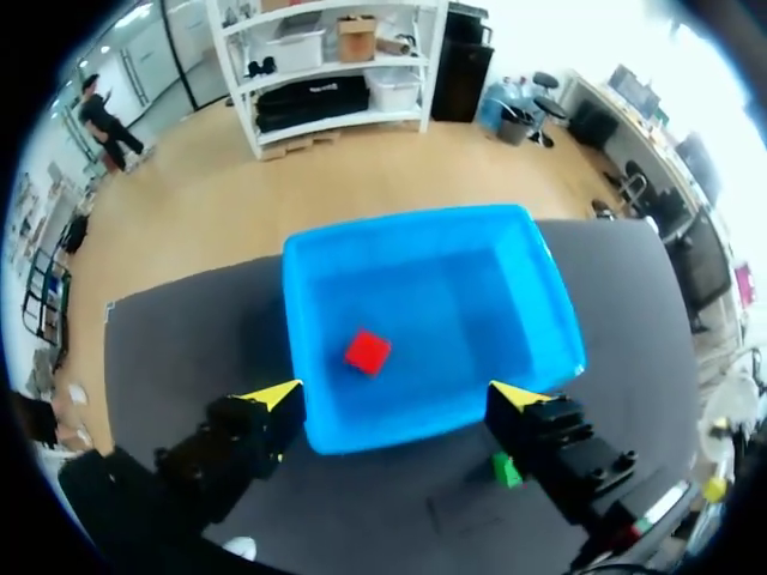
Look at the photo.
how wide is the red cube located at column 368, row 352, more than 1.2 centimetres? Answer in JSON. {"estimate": true}
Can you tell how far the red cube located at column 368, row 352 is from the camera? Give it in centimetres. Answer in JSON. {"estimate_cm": 20.0}
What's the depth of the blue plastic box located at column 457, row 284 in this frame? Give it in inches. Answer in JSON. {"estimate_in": 10.2}
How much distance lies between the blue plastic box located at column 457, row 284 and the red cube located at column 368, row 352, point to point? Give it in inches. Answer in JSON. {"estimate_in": 4.7}
